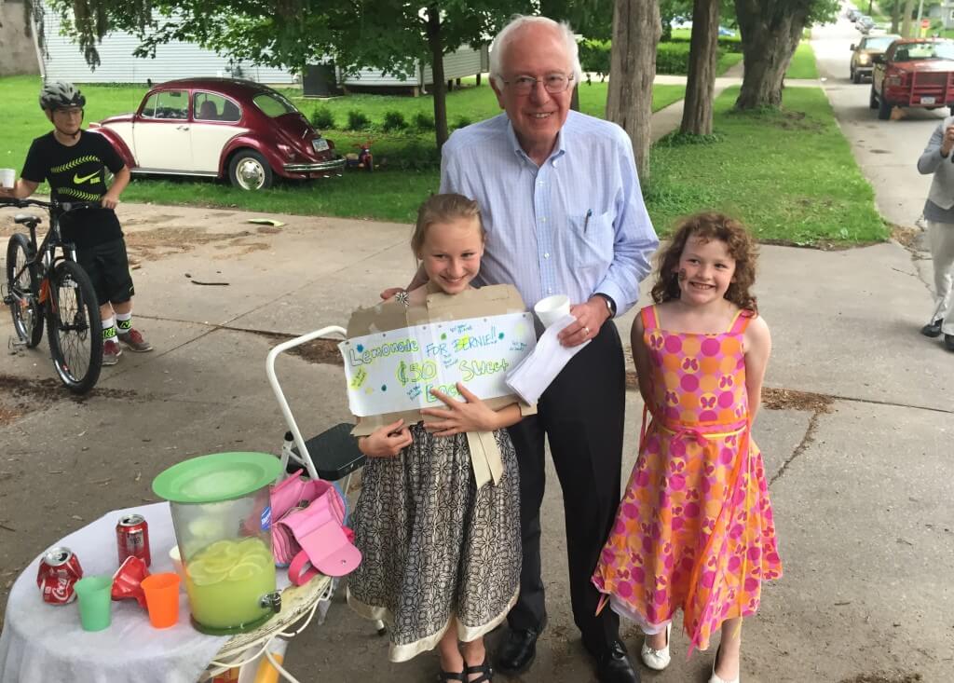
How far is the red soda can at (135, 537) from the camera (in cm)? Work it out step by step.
Opposite edges: (141, 515), (147, 567)
Actual size ≈ 13.0 cm
Size in the image = √((147 - 141)² + (567 - 515)²) = 52 px
Focal length ≈ 800 px
Distance = focal length · actual size / size in the image = 800 · 13.0 / 52 = 200.0 cm
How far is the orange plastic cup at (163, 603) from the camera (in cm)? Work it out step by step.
Opposite edges: (161, 572), (161, 628)
Actual size ≈ 12.7 cm
Size in the image = 628 - 572 = 56 px
Distance = focal length · actual size / size in the image = 800 · 12.7 / 56 = 181.4 cm
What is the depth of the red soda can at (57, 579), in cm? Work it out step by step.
Opposite edges: (59, 546), (59, 605)
Actual size ≈ 14.0 cm
Size in the image = 605 - 546 = 59 px
Distance = focal length · actual size / size in the image = 800 · 14.0 / 59 = 189.8 cm
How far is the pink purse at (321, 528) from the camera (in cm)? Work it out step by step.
Opposite edges: (298, 472), (298, 585)
Actual size ≈ 29.1 cm
Size in the image = 585 - 472 = 113 px
Distance = focal length · actual size / size in the image = 800 · 29.1 / 113 = 206.0 cm
